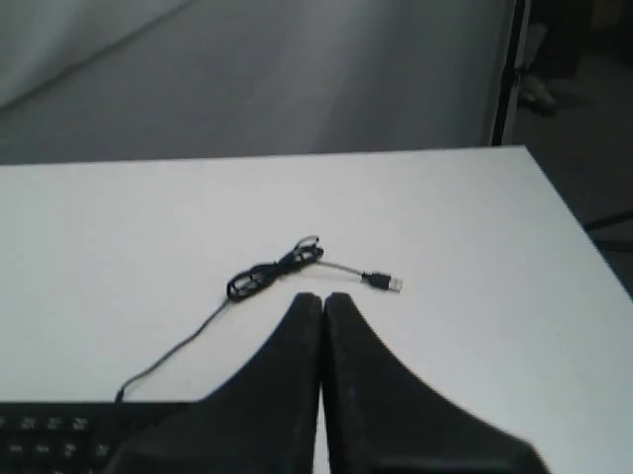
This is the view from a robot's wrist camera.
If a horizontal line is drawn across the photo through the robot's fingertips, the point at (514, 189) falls above it.
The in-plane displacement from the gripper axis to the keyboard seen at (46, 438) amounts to 7.2 in left and 7.3 in down.
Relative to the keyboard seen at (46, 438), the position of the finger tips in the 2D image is higher.
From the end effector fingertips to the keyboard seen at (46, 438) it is 12.0 in.
